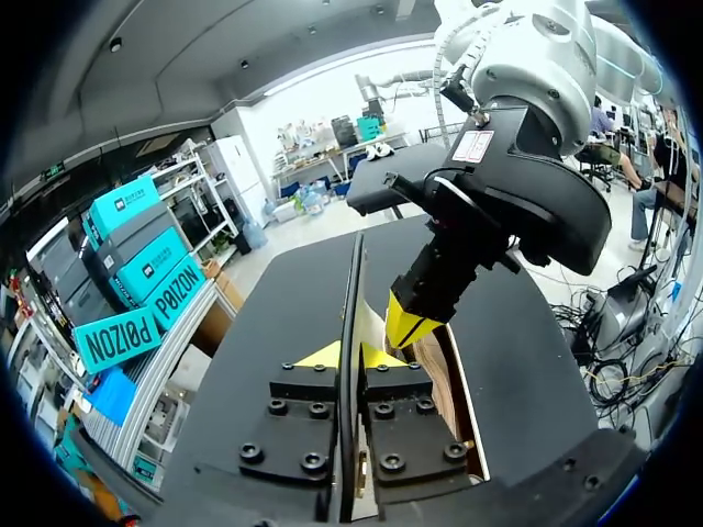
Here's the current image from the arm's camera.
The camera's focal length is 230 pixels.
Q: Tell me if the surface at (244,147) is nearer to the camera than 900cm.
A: Yes.
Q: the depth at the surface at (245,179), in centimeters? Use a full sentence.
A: The estimated depth of the surface at (245,179) from the camera is 397.0cm.
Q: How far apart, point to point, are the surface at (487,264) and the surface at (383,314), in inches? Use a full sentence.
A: Taking depth into account, the surface at (487,264) and the surface at (383,314) are 11.6in apart.
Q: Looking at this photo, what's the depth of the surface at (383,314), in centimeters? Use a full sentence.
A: Along the camera's viewing axis, the surface at (383,314) is 42.0cm out.
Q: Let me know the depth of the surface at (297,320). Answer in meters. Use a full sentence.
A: In camera coordinates, the surface at (297,320) has a depth of 0.490m.
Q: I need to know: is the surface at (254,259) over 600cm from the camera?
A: No.
